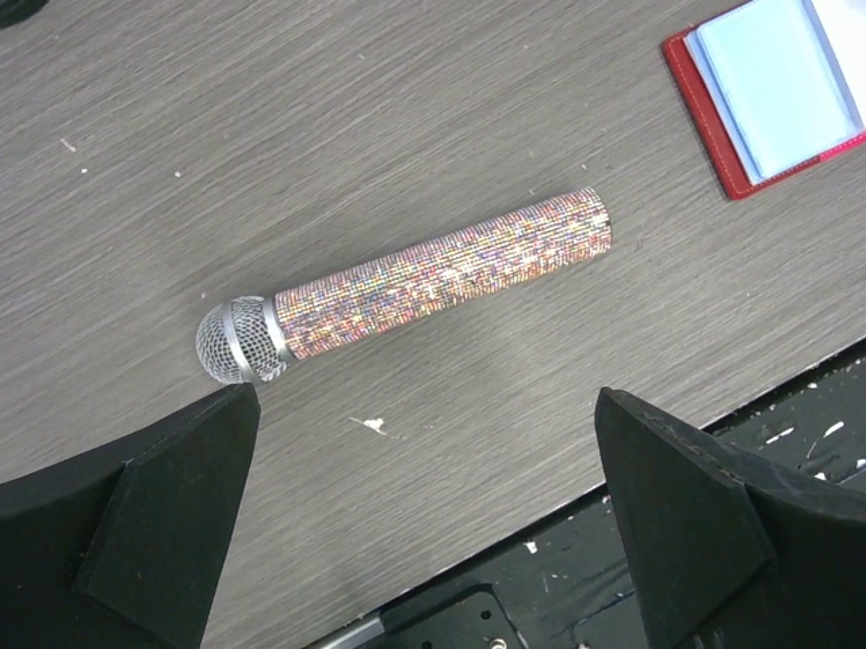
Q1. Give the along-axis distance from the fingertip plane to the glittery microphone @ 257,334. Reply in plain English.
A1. The remaining forward travel before the fingers are even with the glittery microphone is 4.3 inches.

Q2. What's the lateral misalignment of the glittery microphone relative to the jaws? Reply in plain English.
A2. The off-center distance of the glittery microphone from the gripper centerline is 3.5 inches to the left.

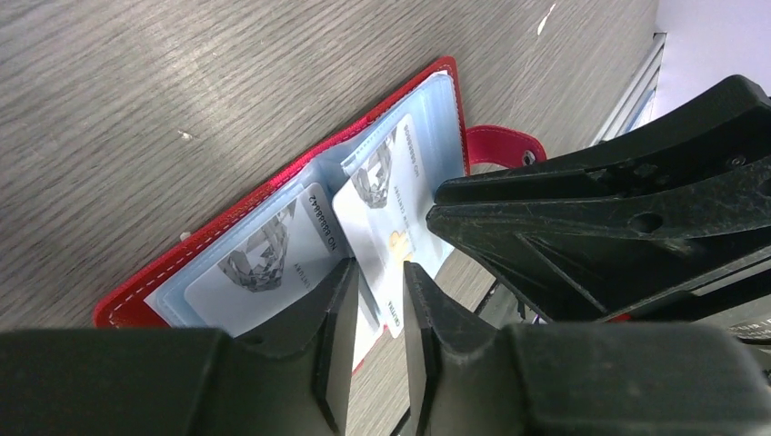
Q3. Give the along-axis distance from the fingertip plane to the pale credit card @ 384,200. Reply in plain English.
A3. The remaining forward travel before the fingers are even with the pale credit card @ 384,200 is 0.8 inches.

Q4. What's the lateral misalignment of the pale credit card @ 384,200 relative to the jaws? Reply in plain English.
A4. The off-center distance of the pale credit card @ 384,200 from the gripper centerline is 0.1 inches to the right.

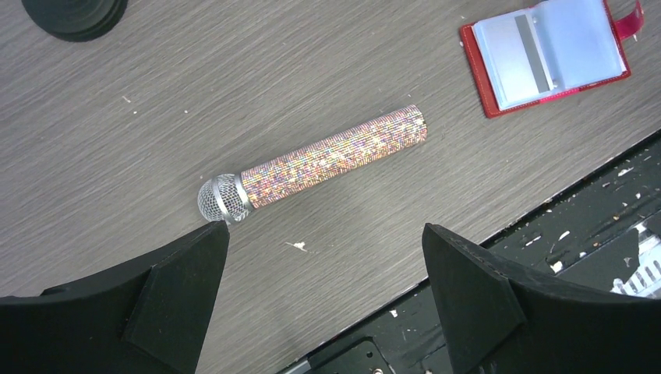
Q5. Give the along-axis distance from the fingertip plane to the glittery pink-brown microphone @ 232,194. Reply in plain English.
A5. The remaining forward travel before the fingers are even with the glittery pink-brown microphone is 4.5 inches.

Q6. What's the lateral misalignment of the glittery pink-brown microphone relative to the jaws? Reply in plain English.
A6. The off-center distance of the glittery pink-brown microphone from the gripper centerline is 3.4 inches to the left.

